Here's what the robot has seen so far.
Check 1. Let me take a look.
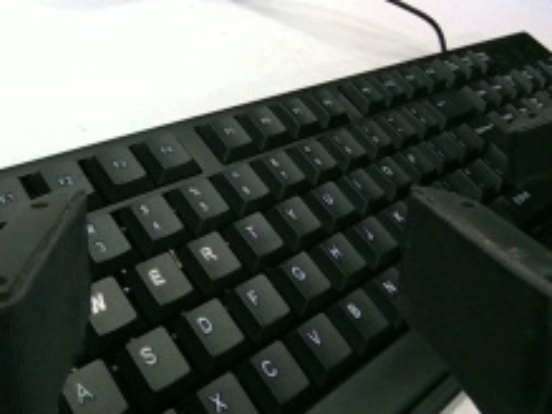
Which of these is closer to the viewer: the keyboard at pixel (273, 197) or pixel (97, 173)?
pixel (97, 173)
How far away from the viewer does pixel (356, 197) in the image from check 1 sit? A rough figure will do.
~0.21 metres
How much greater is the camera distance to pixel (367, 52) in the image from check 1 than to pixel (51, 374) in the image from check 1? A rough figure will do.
~0.26 metres
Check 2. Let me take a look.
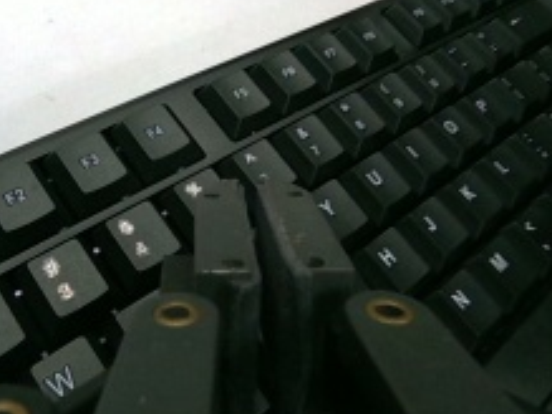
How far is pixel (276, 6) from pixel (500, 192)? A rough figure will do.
~0.11 metres
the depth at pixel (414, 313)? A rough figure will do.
~0.07 metres
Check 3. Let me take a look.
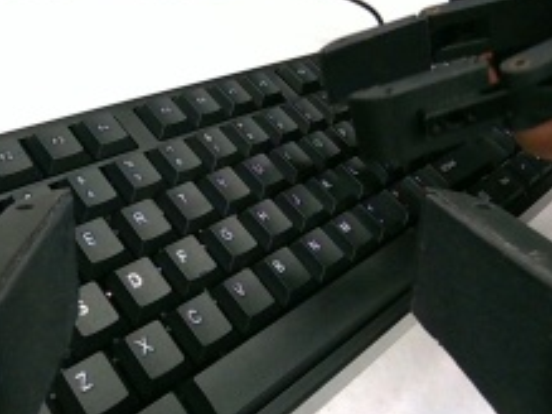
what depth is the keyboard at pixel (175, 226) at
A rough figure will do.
~0.18 metres
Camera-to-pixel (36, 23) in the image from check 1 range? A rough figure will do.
~0.23 metres
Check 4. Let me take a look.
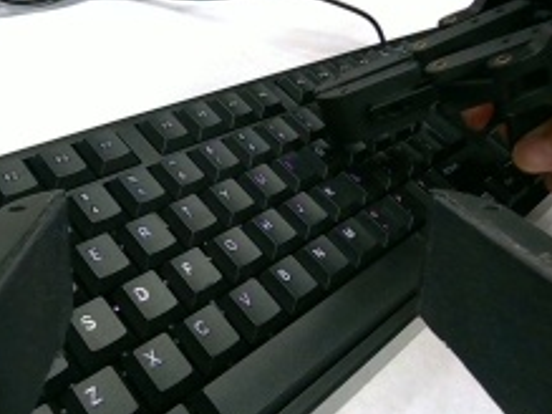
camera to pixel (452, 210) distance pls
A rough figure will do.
~0.09 metres
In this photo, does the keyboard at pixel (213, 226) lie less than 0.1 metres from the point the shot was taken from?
no
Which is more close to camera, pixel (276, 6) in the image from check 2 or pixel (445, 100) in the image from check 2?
pixel (445, 100) in the image from check 2
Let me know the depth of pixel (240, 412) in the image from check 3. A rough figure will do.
~0.15 metres
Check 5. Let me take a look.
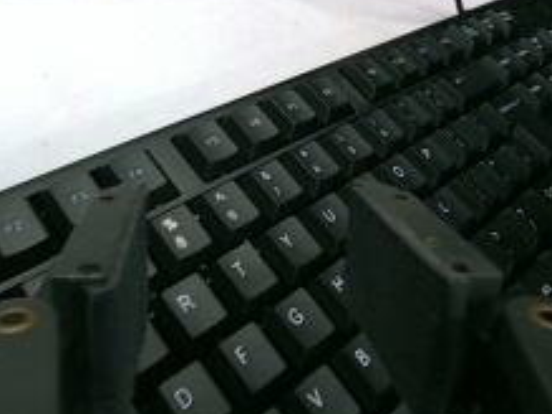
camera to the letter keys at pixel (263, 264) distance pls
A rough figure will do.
~0.15 metres
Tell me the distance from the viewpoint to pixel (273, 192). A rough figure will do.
~0.17 metres
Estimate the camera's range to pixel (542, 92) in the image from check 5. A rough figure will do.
~0.27 metres
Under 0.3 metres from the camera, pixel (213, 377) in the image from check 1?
yes
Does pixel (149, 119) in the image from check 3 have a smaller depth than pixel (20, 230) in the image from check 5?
no
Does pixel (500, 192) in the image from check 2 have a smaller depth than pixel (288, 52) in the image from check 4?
yes
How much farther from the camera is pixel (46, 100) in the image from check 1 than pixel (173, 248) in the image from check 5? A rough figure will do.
0.06 metres
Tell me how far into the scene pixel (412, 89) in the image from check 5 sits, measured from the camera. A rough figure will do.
~0.24 metres
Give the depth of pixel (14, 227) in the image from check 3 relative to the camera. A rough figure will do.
~0.08 metres
